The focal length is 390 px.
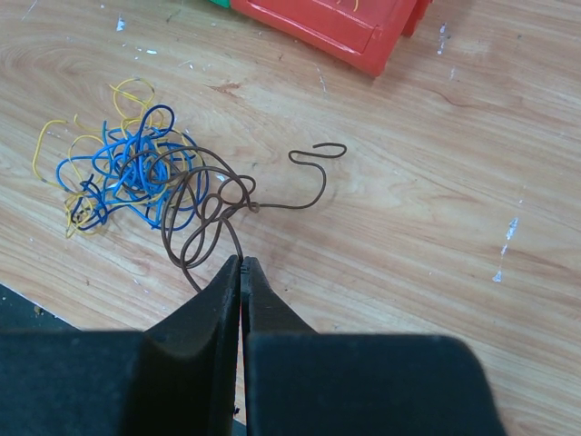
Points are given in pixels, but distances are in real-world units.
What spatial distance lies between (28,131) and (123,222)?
11.9cm

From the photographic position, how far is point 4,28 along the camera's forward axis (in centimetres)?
32.4

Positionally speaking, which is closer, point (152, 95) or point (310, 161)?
point (310, 161)

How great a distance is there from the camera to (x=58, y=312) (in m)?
0.261

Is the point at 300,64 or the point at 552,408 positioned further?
the point at 300,64

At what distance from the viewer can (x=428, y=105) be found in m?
0.275

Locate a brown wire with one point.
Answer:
(212, 202)

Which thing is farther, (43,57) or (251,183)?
(43,57)

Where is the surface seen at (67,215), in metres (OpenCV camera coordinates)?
(-0.166, -0.002, 0.278)

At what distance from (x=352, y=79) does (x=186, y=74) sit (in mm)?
127

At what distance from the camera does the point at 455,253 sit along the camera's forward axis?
252 mm

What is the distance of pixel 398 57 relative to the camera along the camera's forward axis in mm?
285

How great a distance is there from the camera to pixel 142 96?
11.64 inches

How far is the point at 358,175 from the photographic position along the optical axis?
268 millimetres

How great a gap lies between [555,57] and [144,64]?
29.7 centimetres

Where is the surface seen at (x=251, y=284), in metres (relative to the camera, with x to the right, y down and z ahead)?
(-0.011, 0.019, 0.110)

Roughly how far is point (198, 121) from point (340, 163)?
110mm

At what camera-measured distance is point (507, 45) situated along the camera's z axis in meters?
0.281
